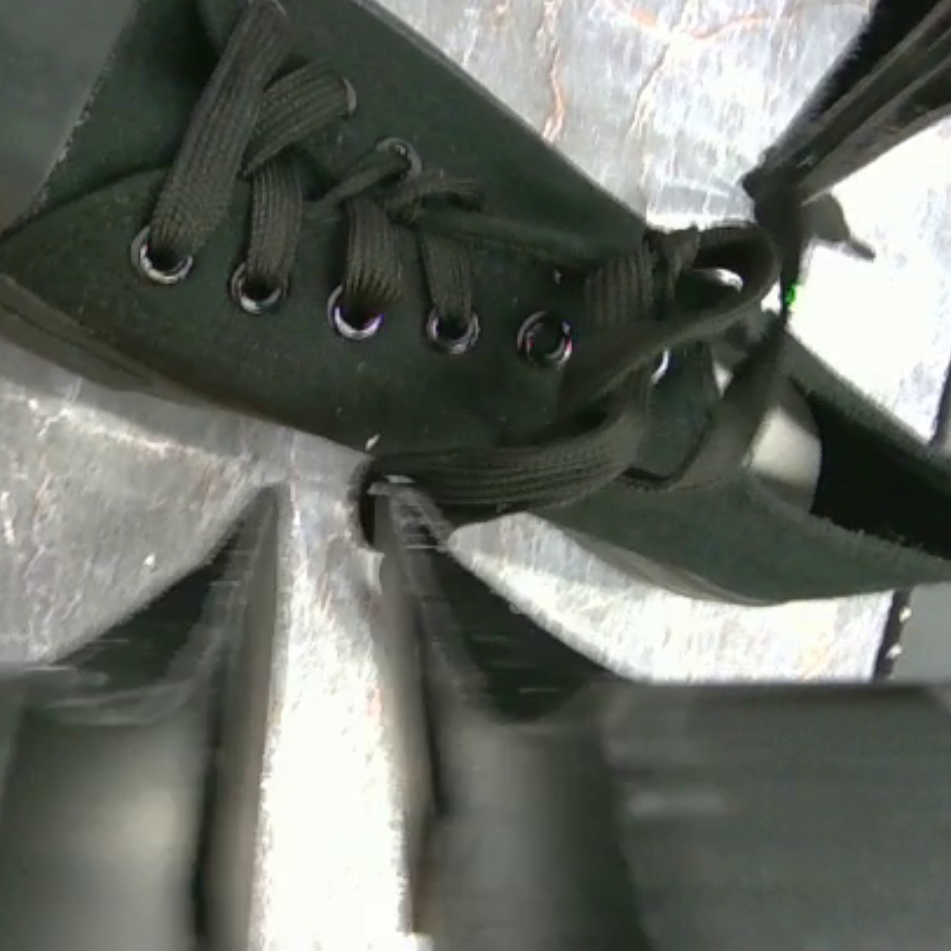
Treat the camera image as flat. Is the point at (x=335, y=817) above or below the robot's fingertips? Below.
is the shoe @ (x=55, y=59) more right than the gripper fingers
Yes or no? No.
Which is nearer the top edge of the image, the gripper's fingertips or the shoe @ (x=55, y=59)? The shoe @ (x=55, y=59).
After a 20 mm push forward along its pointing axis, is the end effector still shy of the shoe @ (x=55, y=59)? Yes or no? Yes.
